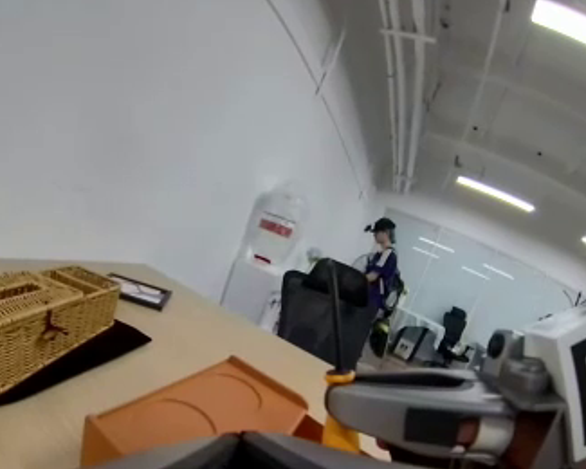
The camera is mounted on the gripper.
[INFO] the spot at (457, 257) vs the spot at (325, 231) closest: spot at (325, 231)
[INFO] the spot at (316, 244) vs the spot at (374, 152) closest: spot at (316, 244)
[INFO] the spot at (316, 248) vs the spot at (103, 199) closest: spot at (103, 199)
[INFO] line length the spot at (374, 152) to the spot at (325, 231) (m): 1.60
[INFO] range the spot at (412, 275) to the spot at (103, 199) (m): 4.80
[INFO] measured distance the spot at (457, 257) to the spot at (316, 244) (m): 3.15
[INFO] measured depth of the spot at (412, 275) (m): 4.68
